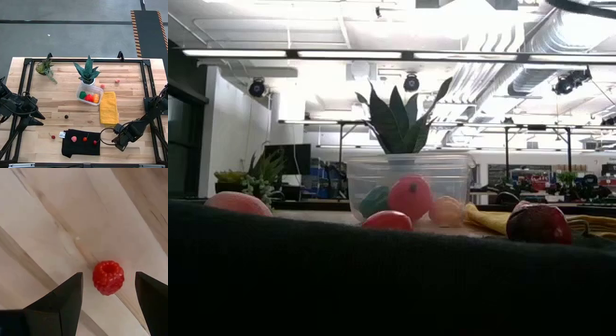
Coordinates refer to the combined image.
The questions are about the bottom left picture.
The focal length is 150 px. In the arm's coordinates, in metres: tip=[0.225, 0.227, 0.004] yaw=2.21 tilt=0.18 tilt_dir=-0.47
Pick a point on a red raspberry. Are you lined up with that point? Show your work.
Red raspberry: at (108, 276)
Spot straight below the gripper: (111, 278)
Gap right in the picture ~ -0.002 m
Gap up in the picture ~ 0.003 m
Picture right, in the arm's axes = (cos(yaw), sin(yaw)) = (cos(2.21), sin(2.21)) = (-0.597, 0.803)
Picture up, in the arm's axes = (-sin(yaw), cos(yaw)) = (-0.803, -0.597)
Move = gap right * picture right + gap up * picture up = -0.002 * (-0.597, 0.803) + 0.003 * (-0.803, -0.597) = (-0.001, -0.003) m
Target = tip + move = (0.225, 0.227) + (-0.001, -0.003) = (0.224, 0.224) m
Distance to move = sqrt((-0.001)**2 + (-0.003)**2) = 0.003 m
Lined up (within 0.02 m)? 0.003 < 0.02, so yes
